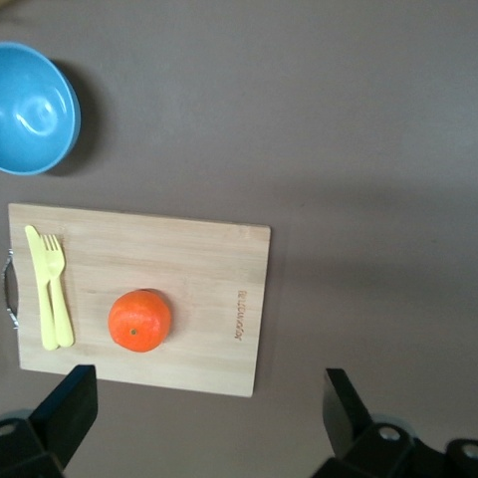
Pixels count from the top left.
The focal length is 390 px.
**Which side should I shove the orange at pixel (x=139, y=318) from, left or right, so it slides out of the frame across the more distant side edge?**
left

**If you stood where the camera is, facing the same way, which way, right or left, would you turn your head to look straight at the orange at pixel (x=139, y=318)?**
left

